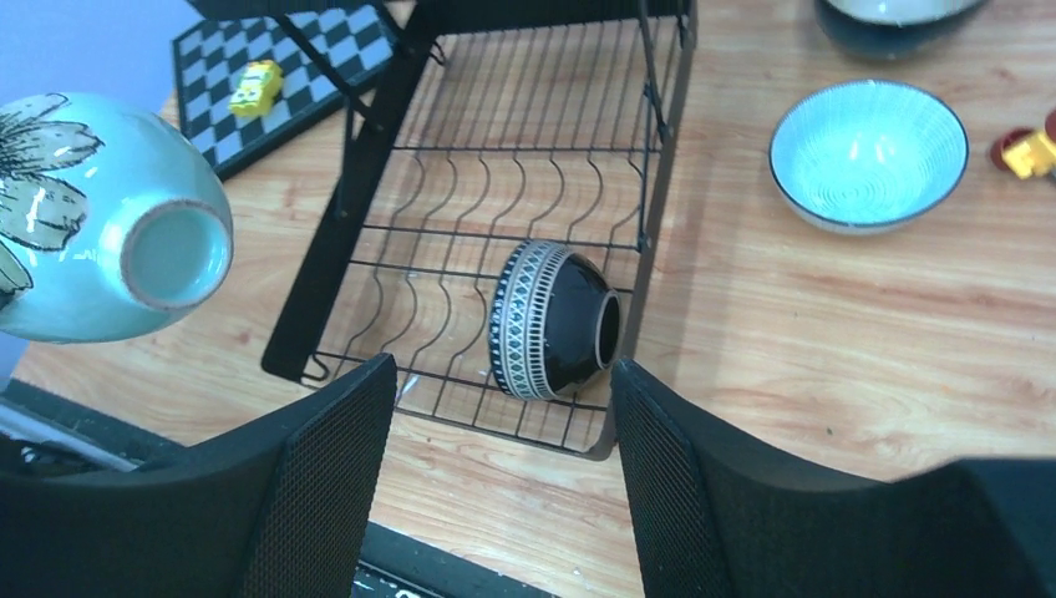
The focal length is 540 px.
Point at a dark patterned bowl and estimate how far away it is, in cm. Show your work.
Position in the image: (548, 320)
Endpoints: (554, 242), (554, 398)
Apparent size = 398 - 242 = 156 px
Actual size ~ 10.0 cm
Depth = focal length * actual size / apparent size = 540 * 10.0 / 156 = 34.6 cm
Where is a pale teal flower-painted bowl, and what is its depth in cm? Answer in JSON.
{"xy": [105, 237], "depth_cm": 21.1}
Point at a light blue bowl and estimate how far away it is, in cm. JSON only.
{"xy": [869, 152], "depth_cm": 37.7}
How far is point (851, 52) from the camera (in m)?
0.440
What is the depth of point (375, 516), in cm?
43.0
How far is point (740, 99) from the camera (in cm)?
46.0
